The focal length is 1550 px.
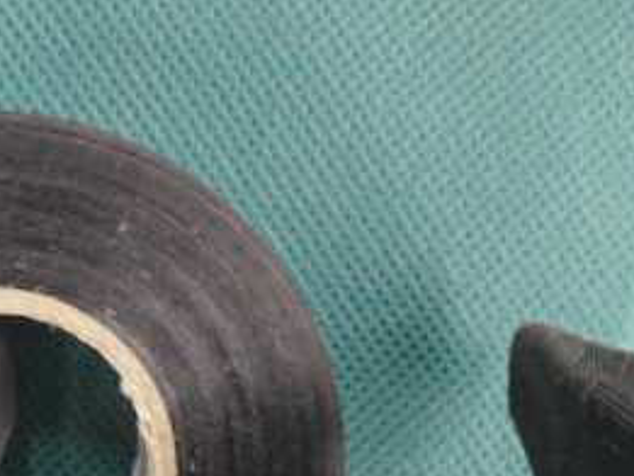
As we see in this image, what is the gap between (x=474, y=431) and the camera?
174 mm

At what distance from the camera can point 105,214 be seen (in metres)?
0.146

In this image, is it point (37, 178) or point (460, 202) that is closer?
point (37, 178)

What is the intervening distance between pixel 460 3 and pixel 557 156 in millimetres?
20

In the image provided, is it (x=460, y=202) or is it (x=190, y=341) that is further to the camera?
(x=460, y=202)

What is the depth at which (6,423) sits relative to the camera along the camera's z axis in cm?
15.8

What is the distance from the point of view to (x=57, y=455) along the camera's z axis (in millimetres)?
161

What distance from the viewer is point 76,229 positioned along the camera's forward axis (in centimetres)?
14.6

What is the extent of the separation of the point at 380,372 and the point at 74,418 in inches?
1.34

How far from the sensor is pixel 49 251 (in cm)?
14.6

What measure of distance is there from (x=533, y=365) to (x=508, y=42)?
0.119 feet

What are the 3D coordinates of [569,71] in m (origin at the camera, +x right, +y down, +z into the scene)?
(0.028, -0.018, 0.172)

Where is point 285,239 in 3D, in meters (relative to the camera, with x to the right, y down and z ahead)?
(-0.003, 0.000, 0.167)

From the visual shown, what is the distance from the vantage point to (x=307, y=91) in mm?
167

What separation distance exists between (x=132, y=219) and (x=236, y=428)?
0.023m

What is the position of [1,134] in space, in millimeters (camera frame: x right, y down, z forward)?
(-30, -10, 144)

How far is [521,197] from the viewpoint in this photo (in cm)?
17.2

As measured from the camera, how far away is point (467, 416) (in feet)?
0.569

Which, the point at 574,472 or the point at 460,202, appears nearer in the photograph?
the point at 574,472
